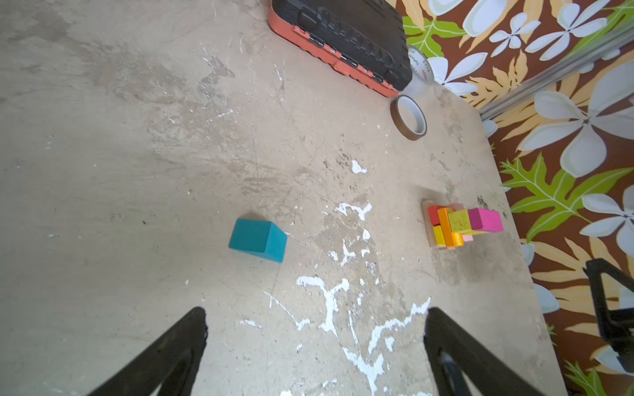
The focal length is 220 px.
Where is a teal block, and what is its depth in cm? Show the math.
Location: (258, 240)
Opposite edges: (233, 230), (286, 245)
Size in pixels = sqrt((286 - 233)^2 + (245 - 230)^2) = 55 px
Physical size ≈ 5.6 cm
Depth = focal length * physical size / size in pixels = 220 * 5.6 / 55 = 22.4 cm
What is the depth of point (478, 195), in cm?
53.2
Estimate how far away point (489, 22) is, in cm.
51.2
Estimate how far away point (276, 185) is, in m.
0.266
